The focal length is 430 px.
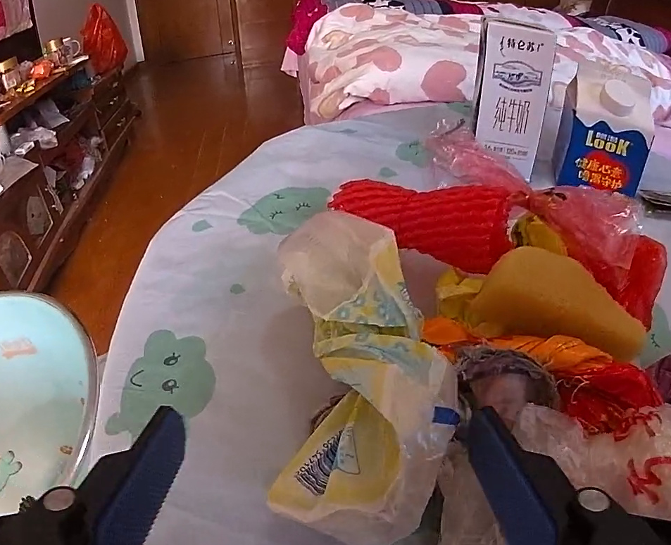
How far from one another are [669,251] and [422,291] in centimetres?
21.7

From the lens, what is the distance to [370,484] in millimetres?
108

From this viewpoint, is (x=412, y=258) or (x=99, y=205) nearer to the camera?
(x=412, y=258)

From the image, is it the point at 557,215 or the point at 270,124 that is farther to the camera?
the point at 270,124

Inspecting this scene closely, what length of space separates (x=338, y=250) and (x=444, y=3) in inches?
73.43

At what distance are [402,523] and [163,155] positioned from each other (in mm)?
2001

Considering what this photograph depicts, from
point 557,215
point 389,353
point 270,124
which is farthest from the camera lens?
point 270,124

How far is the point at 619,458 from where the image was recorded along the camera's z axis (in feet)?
0.33

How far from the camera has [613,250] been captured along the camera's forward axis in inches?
6.31

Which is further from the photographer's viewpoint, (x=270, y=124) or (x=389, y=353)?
(x=270, y=124)

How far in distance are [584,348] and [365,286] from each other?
8.9 cm

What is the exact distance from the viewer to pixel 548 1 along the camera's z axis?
2.92 metres

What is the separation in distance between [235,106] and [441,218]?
239.0 cm

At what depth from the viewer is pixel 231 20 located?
3.29 meters

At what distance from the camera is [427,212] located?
0.20 meters

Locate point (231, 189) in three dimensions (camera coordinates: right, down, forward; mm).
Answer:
(-75, -62, 310)

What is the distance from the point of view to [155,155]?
1.83m

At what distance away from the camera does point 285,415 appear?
0.17 meters

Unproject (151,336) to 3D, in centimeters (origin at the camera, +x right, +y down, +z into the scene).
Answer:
(-9.4, 3.2, 20.7)

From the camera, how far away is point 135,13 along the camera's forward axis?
309.5cm

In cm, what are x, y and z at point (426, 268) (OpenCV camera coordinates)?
(5.3, -0.3, 25.0)

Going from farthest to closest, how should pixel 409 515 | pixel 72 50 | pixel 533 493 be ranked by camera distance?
pixel 72 50
pixel 409 515
pixel 533 493

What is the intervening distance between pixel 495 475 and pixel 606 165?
1.047ft
